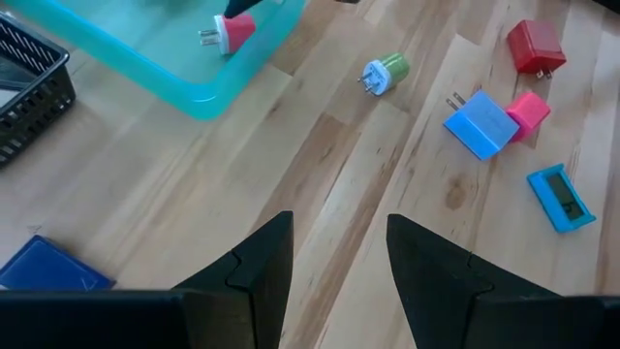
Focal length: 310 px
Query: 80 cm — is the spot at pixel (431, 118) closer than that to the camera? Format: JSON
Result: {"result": true}
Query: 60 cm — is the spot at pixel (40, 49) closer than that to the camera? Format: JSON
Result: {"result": true}
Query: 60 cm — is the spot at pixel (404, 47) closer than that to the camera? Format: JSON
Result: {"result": true}
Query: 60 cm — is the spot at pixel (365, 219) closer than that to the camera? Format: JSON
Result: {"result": true}
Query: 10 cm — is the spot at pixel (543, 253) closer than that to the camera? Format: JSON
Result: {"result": false}
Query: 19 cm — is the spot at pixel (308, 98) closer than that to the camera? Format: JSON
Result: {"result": false}
